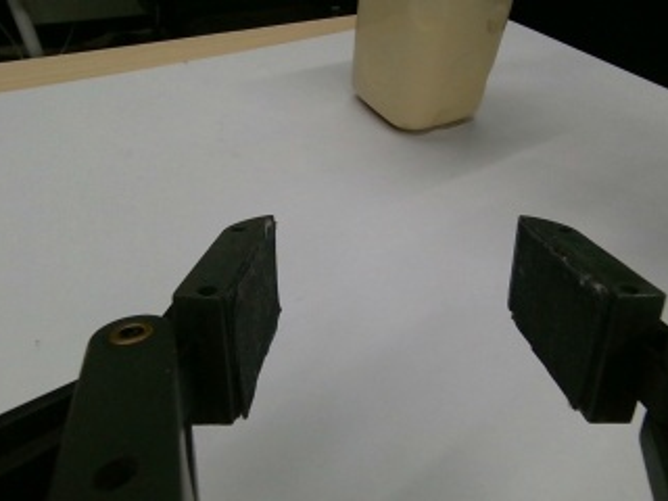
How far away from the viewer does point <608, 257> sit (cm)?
8.4 cm, roughly.
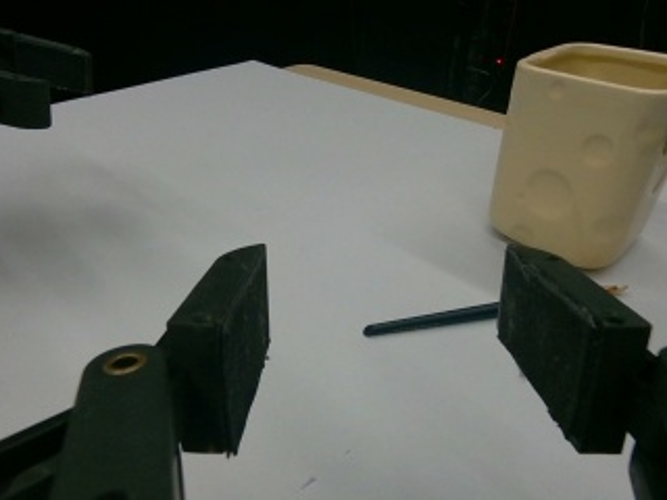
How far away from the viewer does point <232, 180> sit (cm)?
37.3 cm, roughly.
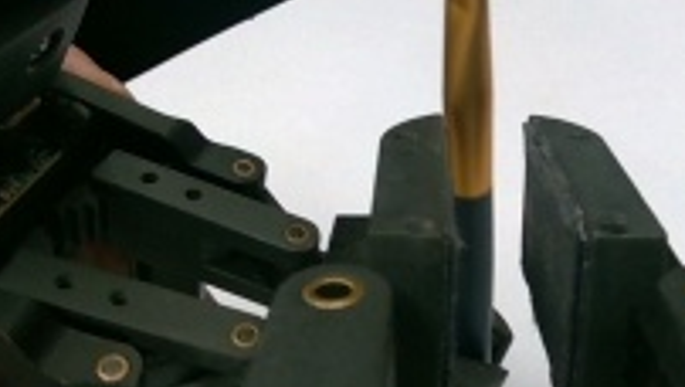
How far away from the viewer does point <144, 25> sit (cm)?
116.9 cm, roughly.
